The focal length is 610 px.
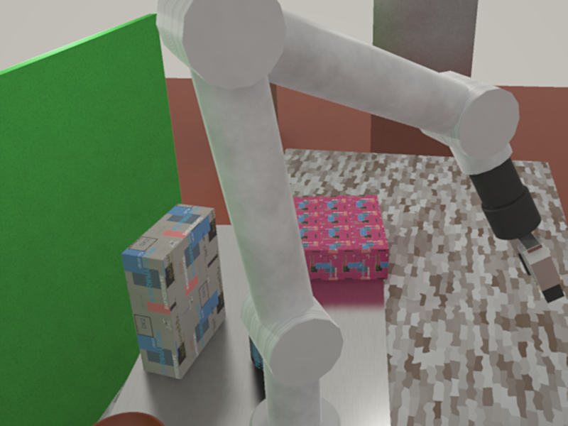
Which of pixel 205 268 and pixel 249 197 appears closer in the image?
pixel 249 197

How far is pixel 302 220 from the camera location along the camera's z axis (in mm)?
1196

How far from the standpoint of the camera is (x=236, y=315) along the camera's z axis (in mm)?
1038

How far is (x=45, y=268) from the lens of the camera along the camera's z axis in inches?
50.17

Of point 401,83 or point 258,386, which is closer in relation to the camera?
point 401,83

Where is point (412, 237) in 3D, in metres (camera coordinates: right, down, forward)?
(0.262, 0.050, 1.251)

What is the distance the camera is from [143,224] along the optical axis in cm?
167.9

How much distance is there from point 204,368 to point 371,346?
26.0 centimetres

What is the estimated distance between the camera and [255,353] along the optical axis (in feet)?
2.959

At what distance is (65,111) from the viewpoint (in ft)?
4.263

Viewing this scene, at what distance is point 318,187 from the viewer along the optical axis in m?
1.492

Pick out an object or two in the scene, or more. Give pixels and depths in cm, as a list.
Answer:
- box (175, 288): 85.4 cm

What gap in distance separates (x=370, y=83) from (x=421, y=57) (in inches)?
87.63

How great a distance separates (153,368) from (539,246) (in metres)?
0.569

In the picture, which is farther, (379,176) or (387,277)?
(379,176)

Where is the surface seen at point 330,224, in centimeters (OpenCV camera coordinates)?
(8.9, 2.3, 117.5)

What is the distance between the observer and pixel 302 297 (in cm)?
65.8

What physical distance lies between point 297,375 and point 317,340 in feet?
0.154
